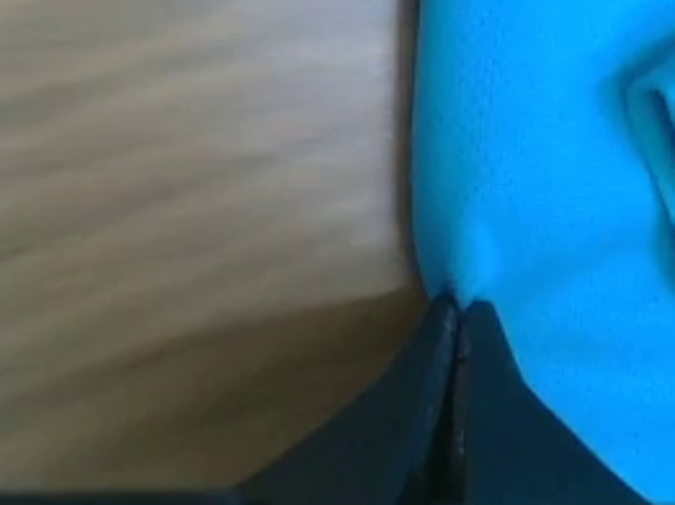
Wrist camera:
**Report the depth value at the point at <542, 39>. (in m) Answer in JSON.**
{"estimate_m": 0.138}

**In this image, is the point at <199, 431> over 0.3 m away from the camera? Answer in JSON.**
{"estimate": false}

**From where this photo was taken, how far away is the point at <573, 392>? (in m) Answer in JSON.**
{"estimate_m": 0.153}

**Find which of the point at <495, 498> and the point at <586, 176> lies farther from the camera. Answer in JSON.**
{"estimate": "point at <586, 176>"}

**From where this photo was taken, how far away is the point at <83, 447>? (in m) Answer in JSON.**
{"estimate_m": 0.138}

